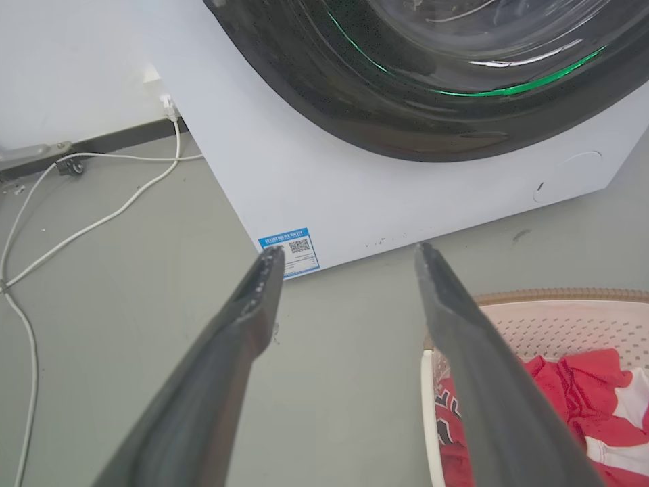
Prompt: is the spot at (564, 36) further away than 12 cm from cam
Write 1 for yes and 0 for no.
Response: 1

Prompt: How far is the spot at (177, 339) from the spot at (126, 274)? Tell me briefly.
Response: I'd say 21.1 cm.

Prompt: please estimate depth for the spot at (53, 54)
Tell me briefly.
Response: 78.3 cm from the camera.

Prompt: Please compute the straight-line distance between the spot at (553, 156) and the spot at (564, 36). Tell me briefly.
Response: Roughly 20.2 cm in a straight line.

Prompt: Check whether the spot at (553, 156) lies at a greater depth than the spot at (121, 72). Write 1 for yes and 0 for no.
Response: 0

